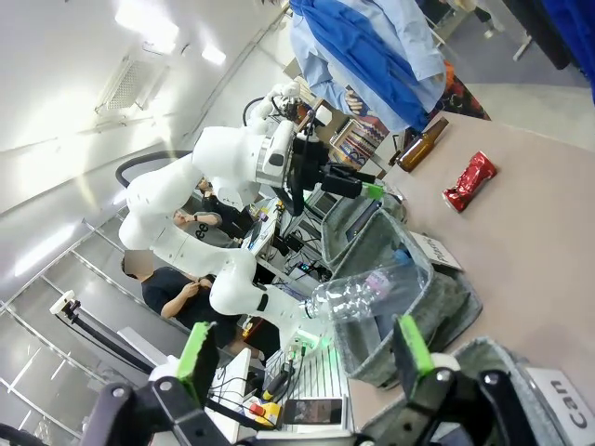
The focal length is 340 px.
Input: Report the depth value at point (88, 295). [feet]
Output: 9.9
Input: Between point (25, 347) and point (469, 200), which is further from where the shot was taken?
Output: point (25, 347)
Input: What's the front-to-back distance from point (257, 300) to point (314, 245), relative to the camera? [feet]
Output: 5.5
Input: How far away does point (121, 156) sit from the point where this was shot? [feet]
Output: 12.1
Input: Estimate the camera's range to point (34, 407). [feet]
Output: 6.1
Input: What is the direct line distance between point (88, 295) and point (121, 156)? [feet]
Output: 5.6
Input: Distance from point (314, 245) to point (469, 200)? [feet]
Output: 7.0
